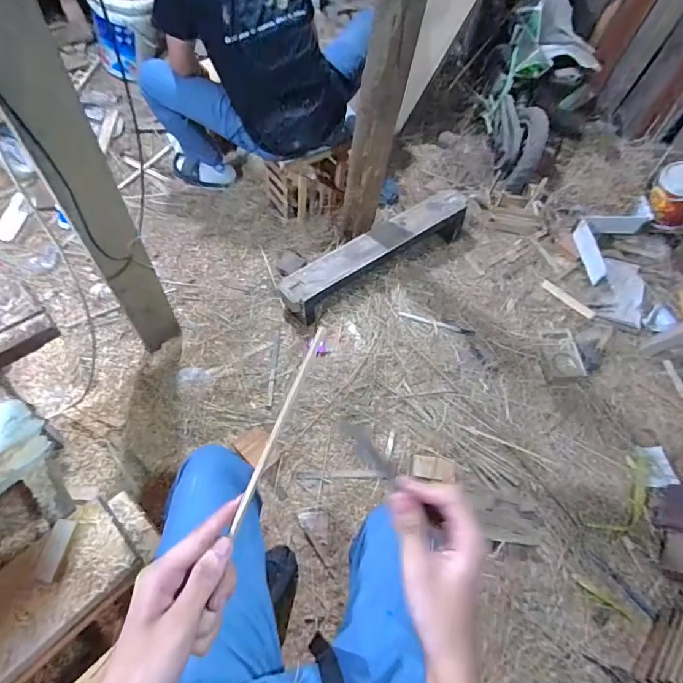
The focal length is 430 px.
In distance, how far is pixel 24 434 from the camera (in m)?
0.661

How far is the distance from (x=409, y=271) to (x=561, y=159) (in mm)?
994

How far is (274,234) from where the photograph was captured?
68.48 inches

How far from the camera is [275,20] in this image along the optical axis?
4.080 feet

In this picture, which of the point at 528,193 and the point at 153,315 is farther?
the point at 528,193

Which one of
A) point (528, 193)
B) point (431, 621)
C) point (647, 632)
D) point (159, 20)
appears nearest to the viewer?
point (431, 621)

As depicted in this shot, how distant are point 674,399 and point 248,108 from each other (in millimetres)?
1728

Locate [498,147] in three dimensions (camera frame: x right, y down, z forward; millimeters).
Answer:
(682, -844, 1943)

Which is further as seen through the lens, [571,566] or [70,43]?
[70,43]

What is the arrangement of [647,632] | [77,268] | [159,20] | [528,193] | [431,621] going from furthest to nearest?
[528,193]
[77,268]
[159,20]
[647,632]
[431,621]

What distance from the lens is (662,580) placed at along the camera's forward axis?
111.8 centimetres

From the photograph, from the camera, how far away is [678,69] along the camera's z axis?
1.943m

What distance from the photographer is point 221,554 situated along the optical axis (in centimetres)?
30.0

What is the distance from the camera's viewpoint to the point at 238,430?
4.034ft

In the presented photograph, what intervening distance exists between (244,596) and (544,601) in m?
0.910

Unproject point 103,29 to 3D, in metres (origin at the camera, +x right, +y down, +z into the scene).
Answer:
(-1.125, -1.464, 1.999)

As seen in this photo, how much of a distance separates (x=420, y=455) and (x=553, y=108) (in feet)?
6.146

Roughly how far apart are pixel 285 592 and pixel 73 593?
0.607m

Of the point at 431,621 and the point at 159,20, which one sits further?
the point at 159,20

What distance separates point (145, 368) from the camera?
130.8cm

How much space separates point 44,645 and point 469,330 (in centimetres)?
138.1

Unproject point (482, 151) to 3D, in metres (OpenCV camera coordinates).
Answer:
(0.697, -0.944, 2.217)

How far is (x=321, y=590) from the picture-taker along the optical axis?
1042 millimetres
